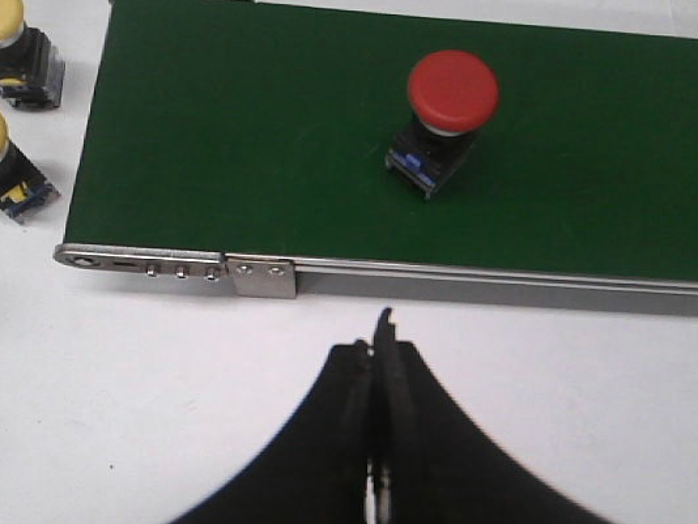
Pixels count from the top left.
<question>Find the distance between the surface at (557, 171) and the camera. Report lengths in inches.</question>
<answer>13.2 inches</answer>
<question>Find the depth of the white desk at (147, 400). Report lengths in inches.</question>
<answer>14.1 inches</answer>
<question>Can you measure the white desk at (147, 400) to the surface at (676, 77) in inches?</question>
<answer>13.6 inches</answer>
